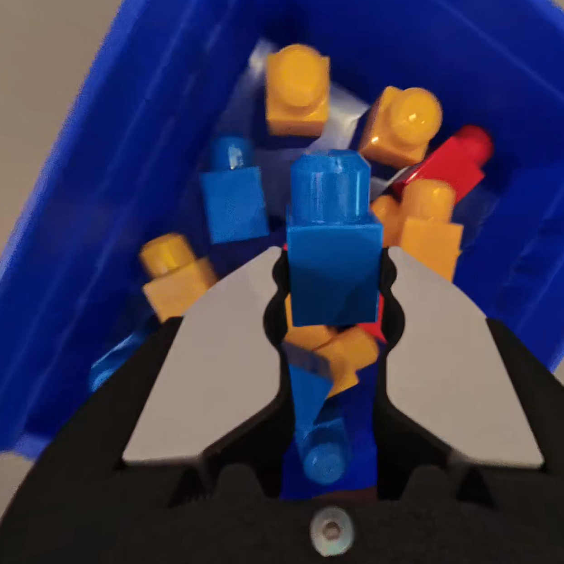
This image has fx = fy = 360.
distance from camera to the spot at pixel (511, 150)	20.4 centimetres
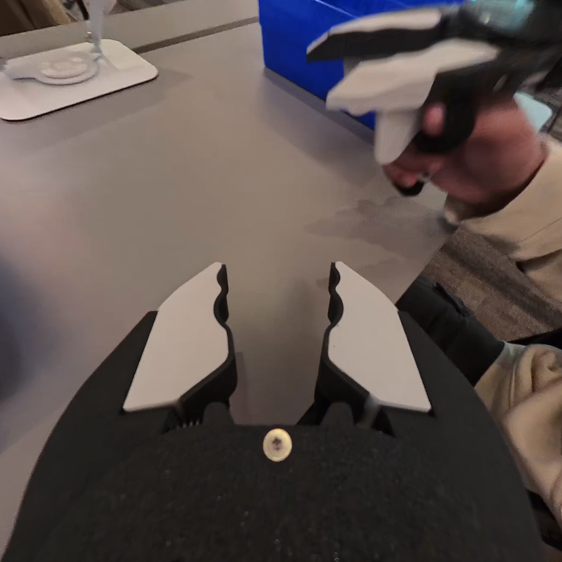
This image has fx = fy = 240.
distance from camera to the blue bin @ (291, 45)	35.8 centimetres
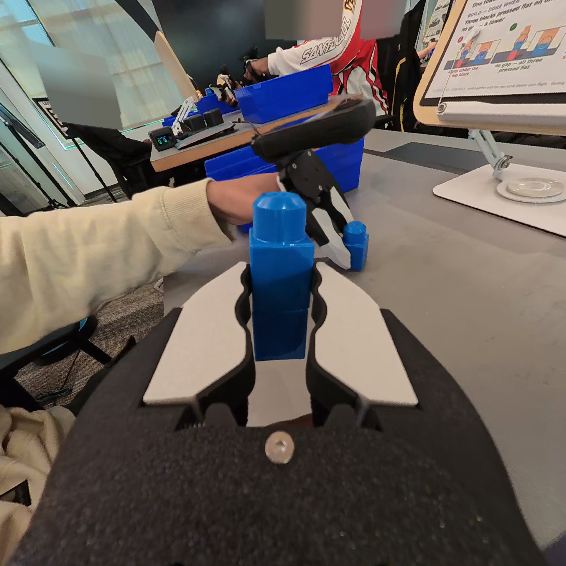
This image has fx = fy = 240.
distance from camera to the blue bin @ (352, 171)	47.5 centimetres
